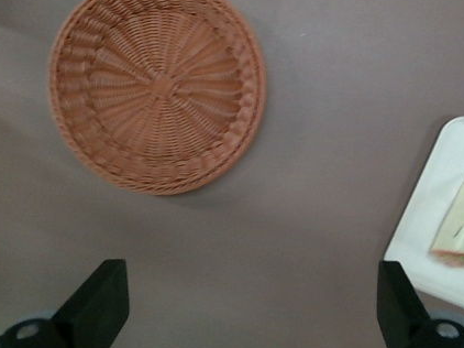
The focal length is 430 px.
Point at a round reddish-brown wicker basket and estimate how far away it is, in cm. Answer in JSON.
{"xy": [158, 72], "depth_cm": 60.8}
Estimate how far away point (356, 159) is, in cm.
63.2
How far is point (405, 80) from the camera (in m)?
0.623
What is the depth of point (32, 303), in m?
0.646
